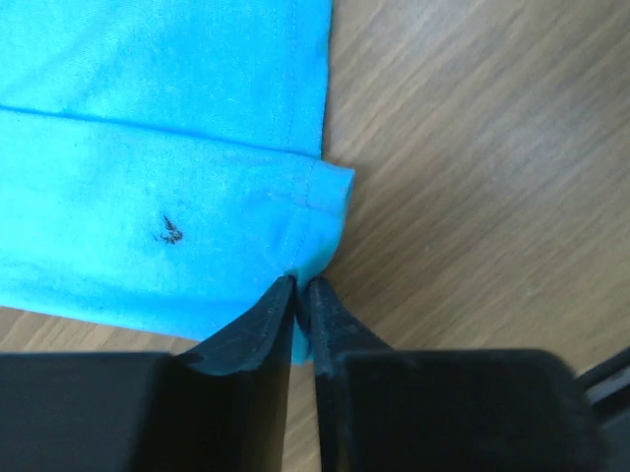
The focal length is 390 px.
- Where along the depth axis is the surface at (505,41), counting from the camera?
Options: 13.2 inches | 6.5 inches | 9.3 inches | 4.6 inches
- 4.6 inches
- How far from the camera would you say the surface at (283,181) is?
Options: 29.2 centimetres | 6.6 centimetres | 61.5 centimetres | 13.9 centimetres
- 13.9 centimetres
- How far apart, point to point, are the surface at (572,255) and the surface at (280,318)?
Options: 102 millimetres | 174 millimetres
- 102 millimetres
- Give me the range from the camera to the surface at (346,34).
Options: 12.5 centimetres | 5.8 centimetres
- 12.5 centimetres
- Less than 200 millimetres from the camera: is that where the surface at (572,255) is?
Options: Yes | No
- Yes
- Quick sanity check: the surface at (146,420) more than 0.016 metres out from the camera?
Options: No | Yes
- Yes
